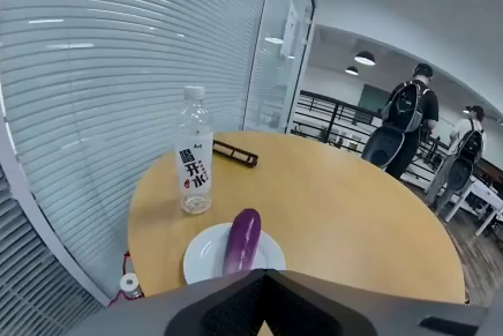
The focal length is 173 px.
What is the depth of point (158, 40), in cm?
37.9
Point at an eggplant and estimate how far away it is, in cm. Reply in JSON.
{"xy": [240, 239], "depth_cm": 24.7}
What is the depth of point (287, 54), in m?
1.55
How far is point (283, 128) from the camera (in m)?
2.82
